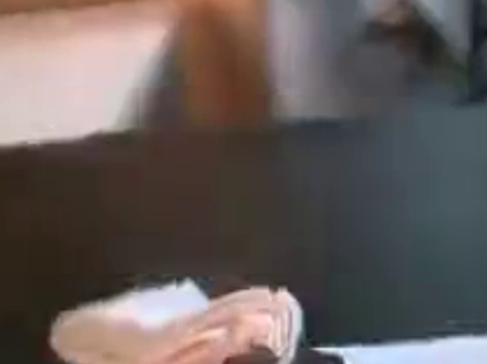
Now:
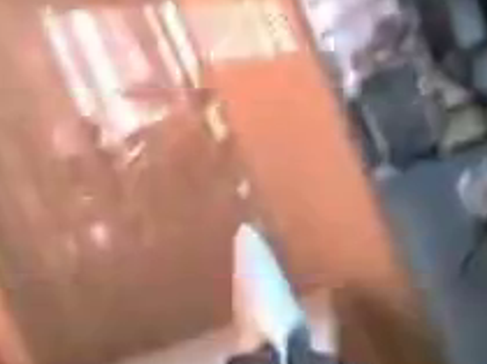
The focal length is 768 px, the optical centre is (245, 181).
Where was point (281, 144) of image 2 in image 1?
out of view
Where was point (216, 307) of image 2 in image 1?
out of view
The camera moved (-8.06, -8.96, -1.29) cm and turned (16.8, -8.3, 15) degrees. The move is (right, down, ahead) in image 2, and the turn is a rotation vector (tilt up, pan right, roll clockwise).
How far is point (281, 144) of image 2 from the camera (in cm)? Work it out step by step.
In image 1: out of view, so can't triangulate
Depth by eye ≈ 121.9 cm
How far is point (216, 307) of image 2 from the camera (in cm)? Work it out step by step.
In image 1: out of view, so can't triangulate
Depth by eye ≈ 142.9 cm
